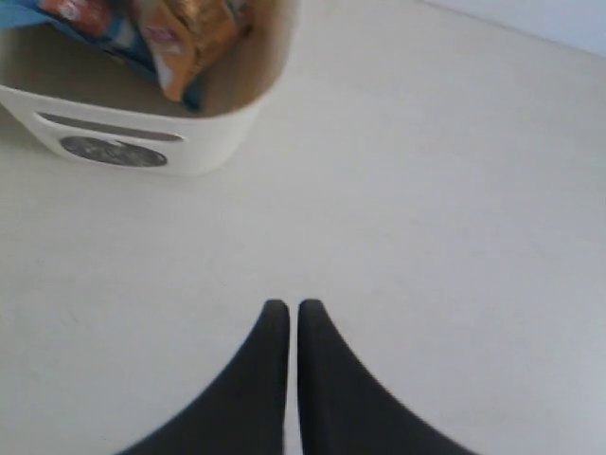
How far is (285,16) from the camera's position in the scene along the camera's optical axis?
0.898 ft

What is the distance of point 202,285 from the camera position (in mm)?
359

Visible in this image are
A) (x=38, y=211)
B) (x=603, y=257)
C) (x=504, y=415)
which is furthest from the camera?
(x=603, y=257)

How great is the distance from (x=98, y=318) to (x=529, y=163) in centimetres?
40.6

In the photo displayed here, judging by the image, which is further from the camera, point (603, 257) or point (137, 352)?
point (603, 257)

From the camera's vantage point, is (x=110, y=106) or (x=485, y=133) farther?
(x=485, y=133)

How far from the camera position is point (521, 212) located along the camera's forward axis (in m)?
0.442

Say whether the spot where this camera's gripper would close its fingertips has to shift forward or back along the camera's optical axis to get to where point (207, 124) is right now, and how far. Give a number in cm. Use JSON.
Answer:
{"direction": "forward", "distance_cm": 12.3}

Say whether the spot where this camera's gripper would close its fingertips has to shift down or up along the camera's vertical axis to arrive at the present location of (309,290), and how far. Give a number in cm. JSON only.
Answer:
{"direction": "down", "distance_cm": 3.5}

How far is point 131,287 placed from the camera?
346mm

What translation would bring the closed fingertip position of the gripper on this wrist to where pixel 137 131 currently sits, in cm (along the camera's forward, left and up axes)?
(15.4, 9.5, 7.7)

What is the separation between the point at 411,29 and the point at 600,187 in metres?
0.246

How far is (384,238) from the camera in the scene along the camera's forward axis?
403mm

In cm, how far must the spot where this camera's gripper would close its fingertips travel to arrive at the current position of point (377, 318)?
27.9

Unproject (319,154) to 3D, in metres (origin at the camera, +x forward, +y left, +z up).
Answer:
(0.407, -0.016, 0.047)

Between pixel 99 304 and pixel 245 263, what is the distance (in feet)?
0.357

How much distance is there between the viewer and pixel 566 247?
44.5 cm

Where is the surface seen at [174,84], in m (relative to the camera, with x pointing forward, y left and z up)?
(0.284, 0.077, 0.075)

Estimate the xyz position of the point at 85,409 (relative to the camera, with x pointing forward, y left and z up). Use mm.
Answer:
(322, 148, -138)

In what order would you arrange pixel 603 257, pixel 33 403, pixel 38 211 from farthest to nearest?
pixel 603 257 > pixel 38 211 > pixel 33 403

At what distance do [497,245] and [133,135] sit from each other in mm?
326

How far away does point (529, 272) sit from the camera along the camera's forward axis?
16.91 inches

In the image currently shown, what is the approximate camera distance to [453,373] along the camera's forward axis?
390 millimetres

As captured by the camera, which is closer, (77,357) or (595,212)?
(77,357)

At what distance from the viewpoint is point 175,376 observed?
1.116ft

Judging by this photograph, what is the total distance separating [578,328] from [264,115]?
34.1 cm

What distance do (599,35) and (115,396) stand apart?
1.814 ft
